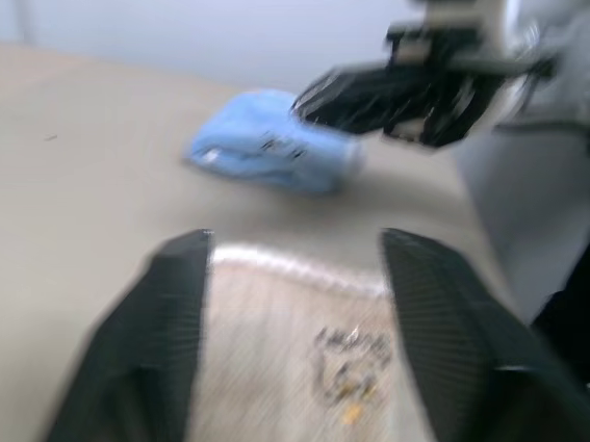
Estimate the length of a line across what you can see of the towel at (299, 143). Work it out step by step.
Real size ≈ 15.6 cm
Opposite edges: (206, 123), (361, 157)
Apparent size = sqrt((361 - 206)^2 + (157 - 123)^2) = 159 px
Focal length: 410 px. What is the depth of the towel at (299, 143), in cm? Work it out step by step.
Distance = focal length * real size / apparent size = 410 * 15.6 / 159 = 40.2 cm
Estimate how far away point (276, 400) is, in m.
0.208
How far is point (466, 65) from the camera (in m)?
0.195
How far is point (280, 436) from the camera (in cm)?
19.2
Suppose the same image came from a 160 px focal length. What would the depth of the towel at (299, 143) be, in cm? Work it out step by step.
Distance = focal length * real size / apparent size = 160 * 15.6 / 159 = 15.7 cm
